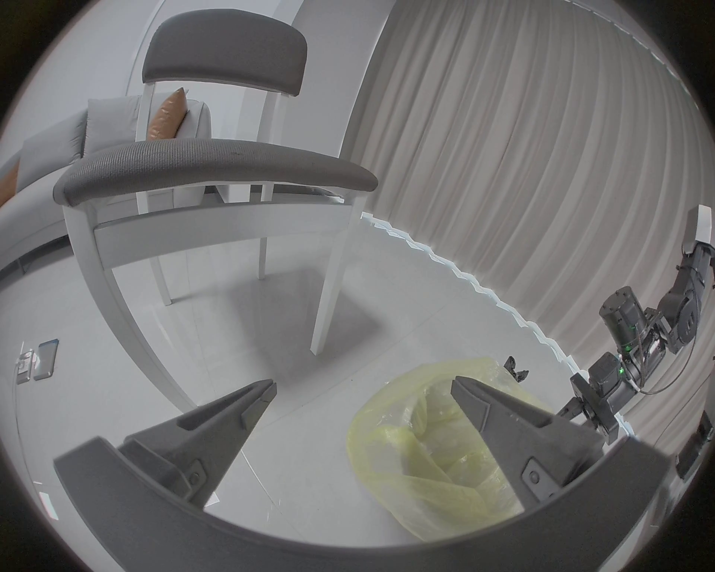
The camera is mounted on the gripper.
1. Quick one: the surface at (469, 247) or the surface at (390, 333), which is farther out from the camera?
the surface at (469, 247)
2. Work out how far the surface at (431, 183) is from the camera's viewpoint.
1329 mm
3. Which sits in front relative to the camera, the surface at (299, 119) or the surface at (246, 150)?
the surface at (246, 150)
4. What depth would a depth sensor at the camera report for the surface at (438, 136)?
1174 mm
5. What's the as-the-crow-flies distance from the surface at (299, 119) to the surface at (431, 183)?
1289 mm
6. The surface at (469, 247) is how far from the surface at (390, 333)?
1007 mm
